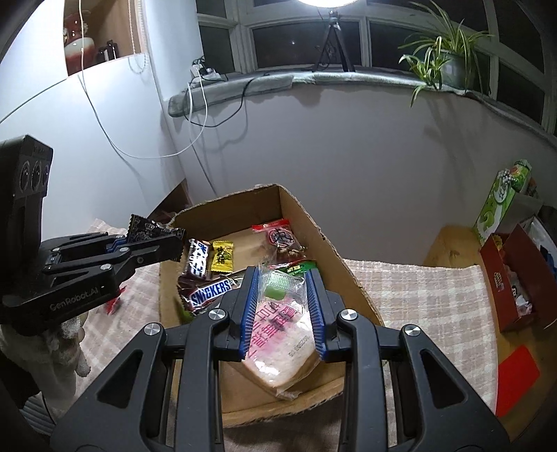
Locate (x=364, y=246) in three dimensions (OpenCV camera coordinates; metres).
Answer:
(0.309, 0.098, 0.740)

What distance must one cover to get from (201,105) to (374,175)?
1.791ft

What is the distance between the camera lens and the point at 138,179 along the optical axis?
556 millimetres

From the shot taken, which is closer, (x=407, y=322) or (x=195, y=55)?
(x=407, y=322)

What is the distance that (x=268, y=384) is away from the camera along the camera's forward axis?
130mm

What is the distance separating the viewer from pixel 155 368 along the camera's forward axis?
0.157 ft

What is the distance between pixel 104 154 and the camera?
41.6cm

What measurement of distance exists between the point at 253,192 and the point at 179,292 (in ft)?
0.541

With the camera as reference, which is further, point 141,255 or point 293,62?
point 293,62

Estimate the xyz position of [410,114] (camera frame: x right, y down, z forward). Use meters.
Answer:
(0.327, -0.262, 0.415)

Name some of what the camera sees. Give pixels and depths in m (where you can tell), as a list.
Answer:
- green sweet [279,290]
- red box [515,278]
- green carton [501,198]
- yellow sweet [222,257]: 0.266 m
- large bread packet [282,344]: 0.154 m
- small red-wrapped snack [113,306]: 0.214 m

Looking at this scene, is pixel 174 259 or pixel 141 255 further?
pixel 174 259

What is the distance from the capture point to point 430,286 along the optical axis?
8.14 inches

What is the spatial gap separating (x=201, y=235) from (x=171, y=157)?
20.95 inches

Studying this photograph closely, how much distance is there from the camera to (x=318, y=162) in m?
0.587

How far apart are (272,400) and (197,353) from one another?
14.8cm

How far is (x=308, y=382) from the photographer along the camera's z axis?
152 millimetres

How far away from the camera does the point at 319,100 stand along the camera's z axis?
471mm
